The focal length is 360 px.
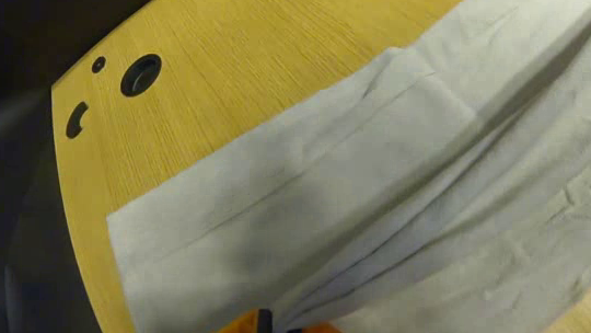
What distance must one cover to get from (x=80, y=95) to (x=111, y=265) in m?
0.24

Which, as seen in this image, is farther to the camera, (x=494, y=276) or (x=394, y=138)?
(x=394, y=138)

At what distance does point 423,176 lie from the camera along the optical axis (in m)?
0.19

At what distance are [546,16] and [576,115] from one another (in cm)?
11.4

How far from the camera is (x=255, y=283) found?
0.20 meters

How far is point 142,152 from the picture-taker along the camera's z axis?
0.28m

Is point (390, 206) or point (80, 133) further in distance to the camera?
point (80, 133)

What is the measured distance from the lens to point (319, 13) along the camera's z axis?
28.0 centimetres

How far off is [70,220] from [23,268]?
227mm

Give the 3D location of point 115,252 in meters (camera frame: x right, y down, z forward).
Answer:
(-0.144, 0.080, 0.248)

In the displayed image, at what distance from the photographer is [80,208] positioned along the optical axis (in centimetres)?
28.3

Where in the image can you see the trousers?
(460, 162)

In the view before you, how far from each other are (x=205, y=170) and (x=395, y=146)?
136mm

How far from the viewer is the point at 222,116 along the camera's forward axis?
26.8cm

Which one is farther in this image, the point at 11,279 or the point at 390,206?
the point at 11,279

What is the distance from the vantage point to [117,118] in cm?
31.4

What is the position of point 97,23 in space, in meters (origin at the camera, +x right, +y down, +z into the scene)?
(-0.244, -0.200, 0.350)

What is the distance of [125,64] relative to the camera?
34.8cm
